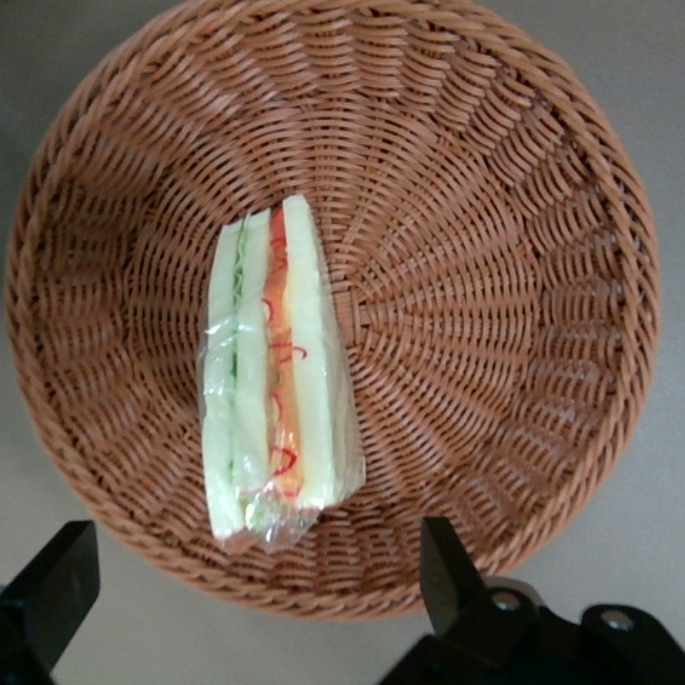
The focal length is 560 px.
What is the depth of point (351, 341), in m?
0.287
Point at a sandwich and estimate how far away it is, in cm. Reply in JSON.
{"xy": [271, 381], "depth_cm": 20.8}
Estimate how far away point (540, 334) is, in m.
0.285
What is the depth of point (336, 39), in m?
0.238
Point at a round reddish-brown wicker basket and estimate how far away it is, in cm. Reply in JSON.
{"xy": [528, 284], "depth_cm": 27.9}
